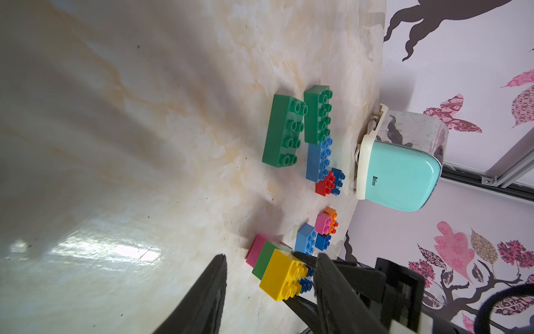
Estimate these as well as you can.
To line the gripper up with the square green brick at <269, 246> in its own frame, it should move 0.1 inches right and 2.5 inches down.
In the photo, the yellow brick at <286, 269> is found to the right of the gripper.
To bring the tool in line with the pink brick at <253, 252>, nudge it left.
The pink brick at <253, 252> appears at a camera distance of 8.1 inches.
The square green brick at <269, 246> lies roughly 3.6 inches from the fingertips.
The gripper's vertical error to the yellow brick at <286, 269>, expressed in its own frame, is 2.3 inches down.
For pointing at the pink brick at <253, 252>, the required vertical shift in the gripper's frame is down.
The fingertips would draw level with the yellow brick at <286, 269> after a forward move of 1.5 inches.
